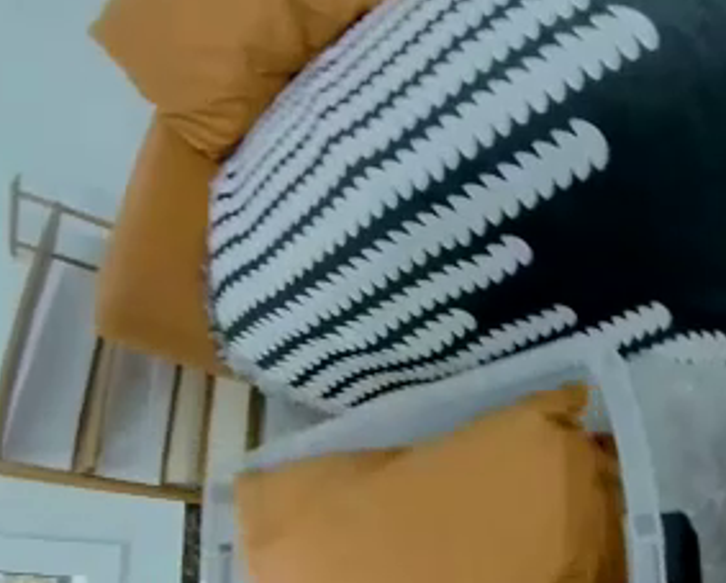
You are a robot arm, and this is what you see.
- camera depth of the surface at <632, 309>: 0.457m
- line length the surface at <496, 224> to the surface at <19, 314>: 0.892m
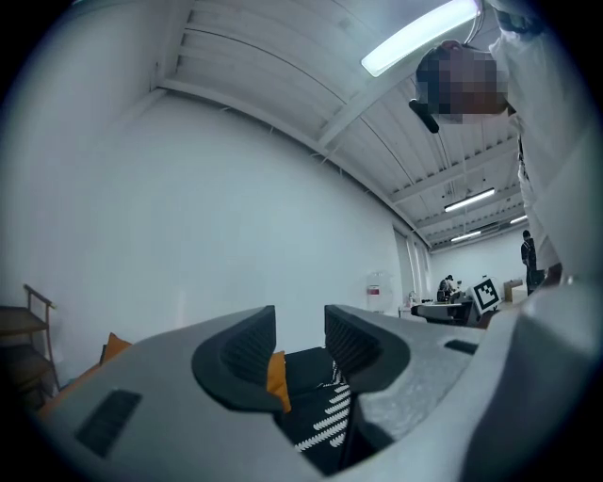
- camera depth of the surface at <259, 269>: 0.949m
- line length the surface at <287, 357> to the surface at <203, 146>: 1.757m
